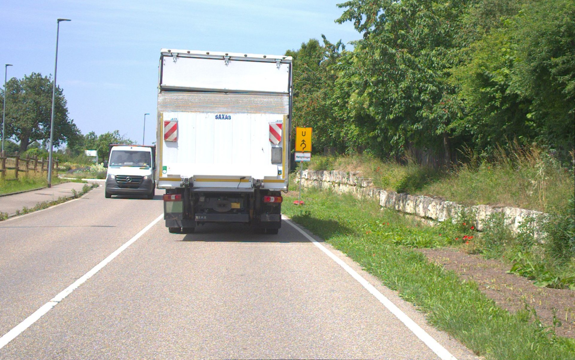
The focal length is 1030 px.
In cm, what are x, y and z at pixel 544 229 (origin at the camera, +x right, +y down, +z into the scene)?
(385, 78, 1524)

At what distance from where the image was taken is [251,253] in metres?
17.8

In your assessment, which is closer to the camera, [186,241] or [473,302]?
[473,302]

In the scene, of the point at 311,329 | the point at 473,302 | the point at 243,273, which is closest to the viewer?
the point at 311,329

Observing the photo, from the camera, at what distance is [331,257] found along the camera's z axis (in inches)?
677

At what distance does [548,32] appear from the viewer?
18.4 meters

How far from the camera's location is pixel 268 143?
19.2 meters

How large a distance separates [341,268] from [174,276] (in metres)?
2.69

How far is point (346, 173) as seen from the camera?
1798 inches

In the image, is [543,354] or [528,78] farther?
[528,78]

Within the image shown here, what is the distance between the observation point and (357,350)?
335 inches

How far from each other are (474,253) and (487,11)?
9.78 metres

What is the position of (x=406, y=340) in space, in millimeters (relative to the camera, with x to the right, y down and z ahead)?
(1075, 1438, 9091)

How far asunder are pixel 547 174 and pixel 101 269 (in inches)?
380

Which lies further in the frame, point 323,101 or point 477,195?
point 323,101

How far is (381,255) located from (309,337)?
7516 millimetres

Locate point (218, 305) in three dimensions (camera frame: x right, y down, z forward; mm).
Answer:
(-724, 1386, 11137)

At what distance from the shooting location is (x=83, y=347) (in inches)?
337

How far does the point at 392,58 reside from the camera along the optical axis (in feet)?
91.9

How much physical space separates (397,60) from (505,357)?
68.1ft

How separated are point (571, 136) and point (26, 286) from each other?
1291 cm

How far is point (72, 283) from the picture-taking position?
1279 centimetres

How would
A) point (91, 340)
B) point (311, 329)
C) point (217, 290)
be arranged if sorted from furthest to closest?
point (217, 290) → point (311, 329) → point (91, 340)
